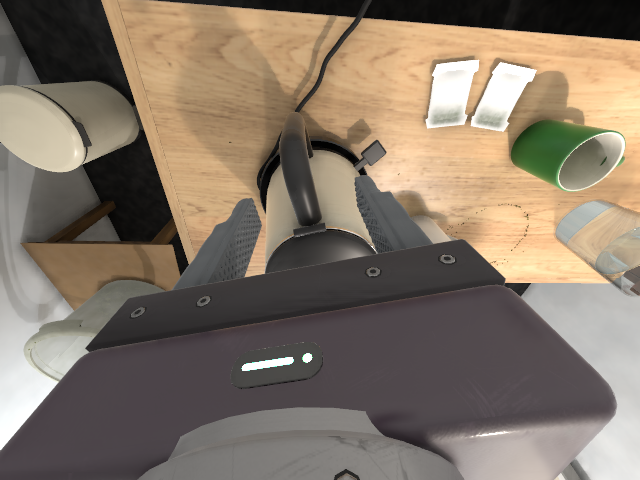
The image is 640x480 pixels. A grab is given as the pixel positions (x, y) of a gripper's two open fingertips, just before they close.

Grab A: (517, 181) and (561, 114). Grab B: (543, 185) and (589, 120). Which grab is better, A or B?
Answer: B

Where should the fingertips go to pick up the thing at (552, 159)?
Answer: [[544, 185], [598, 122]]

